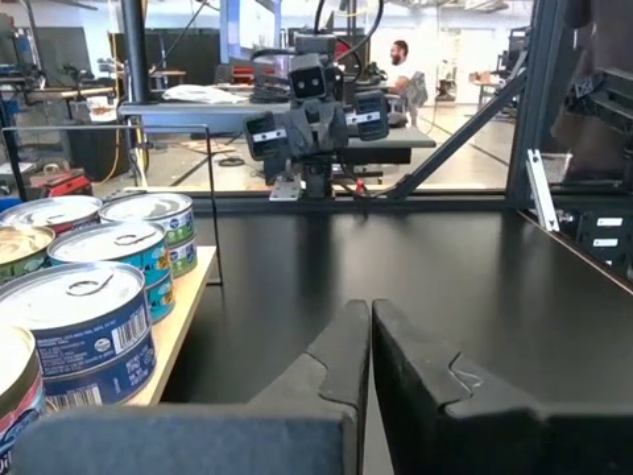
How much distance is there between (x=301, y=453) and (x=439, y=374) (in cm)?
3.7

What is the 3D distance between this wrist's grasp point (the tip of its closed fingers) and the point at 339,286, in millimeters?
404

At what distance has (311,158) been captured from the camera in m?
0.74

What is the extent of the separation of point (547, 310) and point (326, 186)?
43.5 cm

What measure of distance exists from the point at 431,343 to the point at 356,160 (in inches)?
45.13

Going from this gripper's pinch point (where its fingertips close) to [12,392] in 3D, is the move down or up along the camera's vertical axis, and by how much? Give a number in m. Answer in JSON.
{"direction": "down", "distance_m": 0.037}

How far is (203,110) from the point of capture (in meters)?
1.21

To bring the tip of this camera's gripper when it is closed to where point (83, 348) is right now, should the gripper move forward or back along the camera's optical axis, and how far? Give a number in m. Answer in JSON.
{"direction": "forward", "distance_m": 0.128}

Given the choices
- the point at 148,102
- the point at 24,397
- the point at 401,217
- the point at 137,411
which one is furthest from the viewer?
the point at 148,102

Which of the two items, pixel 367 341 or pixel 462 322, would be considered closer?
pixel 367 341

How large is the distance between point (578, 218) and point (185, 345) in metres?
0.69

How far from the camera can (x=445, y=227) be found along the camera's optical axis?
2.269ft

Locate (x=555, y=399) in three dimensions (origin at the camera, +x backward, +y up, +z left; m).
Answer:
(-0.317, -0.124, -0.183)

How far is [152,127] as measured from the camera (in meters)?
1.21

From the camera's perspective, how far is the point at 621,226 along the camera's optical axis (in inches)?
28.65

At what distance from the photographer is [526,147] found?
72.3cm

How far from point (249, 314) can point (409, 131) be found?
1.02m

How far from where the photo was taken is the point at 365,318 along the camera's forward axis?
0.300 ft

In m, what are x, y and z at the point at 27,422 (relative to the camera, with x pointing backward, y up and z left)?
(-0.167, -0.072, 0.112)

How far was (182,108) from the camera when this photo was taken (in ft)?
4.04

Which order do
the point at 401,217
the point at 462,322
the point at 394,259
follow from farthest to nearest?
the point at 401,217, the point at 394,259, the point at 462,322

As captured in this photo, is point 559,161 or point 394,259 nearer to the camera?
point 394,259

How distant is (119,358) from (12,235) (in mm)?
188

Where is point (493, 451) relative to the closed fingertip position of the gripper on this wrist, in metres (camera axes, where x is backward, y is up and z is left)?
(0.066, -0.002, -0.004)

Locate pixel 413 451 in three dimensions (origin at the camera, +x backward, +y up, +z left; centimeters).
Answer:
(-6.9, -3.6, -1.6)

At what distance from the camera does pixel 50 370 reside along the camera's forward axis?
0.23 m

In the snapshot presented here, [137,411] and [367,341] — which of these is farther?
[367,341]
